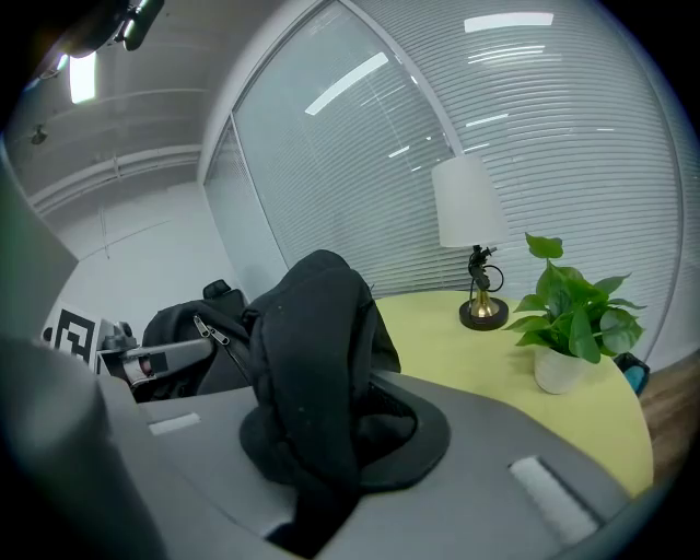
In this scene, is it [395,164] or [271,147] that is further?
[271,147]

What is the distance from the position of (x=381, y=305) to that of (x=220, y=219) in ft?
6.34

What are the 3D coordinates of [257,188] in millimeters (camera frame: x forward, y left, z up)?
(963, 639, 635)

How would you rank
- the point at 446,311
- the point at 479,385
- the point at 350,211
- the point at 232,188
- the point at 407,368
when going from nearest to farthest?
1. the point at 479,385
2. the point at 407,368
3. the point at 446,311
4. the point at 350,211
5. the point at 232,188

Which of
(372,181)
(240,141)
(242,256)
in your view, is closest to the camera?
(372,181)

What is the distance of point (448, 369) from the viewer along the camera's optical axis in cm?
28.7

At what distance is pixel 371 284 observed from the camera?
2.617 ft

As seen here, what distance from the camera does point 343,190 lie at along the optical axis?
674 millimetres

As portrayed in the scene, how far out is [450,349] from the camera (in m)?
0.33

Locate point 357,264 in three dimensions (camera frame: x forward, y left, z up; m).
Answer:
(0.794, -0.031, 0.081)

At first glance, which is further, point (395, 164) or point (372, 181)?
point (372, 181)

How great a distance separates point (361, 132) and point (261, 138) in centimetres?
71.6

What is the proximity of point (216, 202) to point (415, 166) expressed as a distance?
199.5cm

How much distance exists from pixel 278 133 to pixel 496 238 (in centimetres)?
111.0

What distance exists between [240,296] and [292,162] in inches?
66.03

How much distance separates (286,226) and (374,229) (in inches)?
23.03

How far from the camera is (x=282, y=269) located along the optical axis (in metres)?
1.16

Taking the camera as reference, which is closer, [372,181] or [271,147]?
[372,181]

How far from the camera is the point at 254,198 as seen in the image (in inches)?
40.33

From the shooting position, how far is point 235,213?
49.23 inches

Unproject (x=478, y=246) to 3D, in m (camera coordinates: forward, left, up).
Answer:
(0.316, -0.290, 0.078)

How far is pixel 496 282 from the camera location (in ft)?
1.58

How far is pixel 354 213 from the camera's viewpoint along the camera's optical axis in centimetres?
69.4
